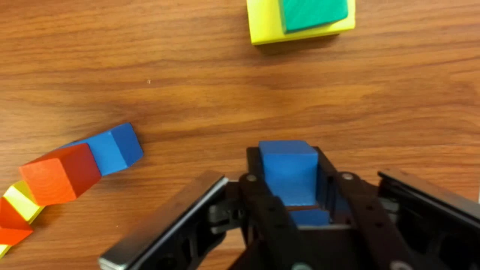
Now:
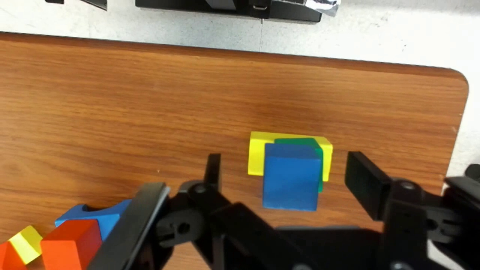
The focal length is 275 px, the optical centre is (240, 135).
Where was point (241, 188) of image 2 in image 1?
[249, 82]
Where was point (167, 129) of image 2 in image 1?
[149, 25]
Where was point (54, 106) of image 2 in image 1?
[17, 27]
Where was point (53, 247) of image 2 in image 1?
[36, 170]
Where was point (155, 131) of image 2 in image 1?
[136, 32]
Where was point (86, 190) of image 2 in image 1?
[75, 124]
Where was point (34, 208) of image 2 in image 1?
[23, 157]
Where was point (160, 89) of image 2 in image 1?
out of view
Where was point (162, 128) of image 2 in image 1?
[143, 25]
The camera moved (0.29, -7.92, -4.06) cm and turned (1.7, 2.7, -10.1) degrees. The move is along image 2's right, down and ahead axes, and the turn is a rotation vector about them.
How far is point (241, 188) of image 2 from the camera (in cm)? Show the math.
Same point in image 1: (249, 82)
Lens distortion: small
With the camera's turn undone = (249, 82) rotated by (-1.7, -2.7, 10.1) degrees = (244, 92)
Parallax in y = 92 - 188 = -96 px
Pixels from centre = 92 - 135 = -43 px
Depth = (focal length × move down - pixels from centre × move ahead) / parallax = (275 × (-7.92) - (-43) × (-4.06)) / (-96) = (-2178 - 174.58) / (-96) = -2352.58 / (-96) = 24.5 cm
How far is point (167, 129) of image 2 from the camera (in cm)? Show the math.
Same point in image 1: (149, 25)
Lens distortion: small
With the camera's turn undone = (149, 25) rotated by (-1.7, -2.7, 10.1) degrees = (156, 17)
Parallax in y = 17 - 129 = -112 px
Pixels from centre = 17 - 135 = -118 px
Depth = (focal length × move down - pixels from centre × move ahead) / parallax = (275 × (-7.92) - (-118) × (-4.06)) / (-112) = (-2178 - 479.08) / (-112) = -2657.08 / (-112) = 23.7 cm
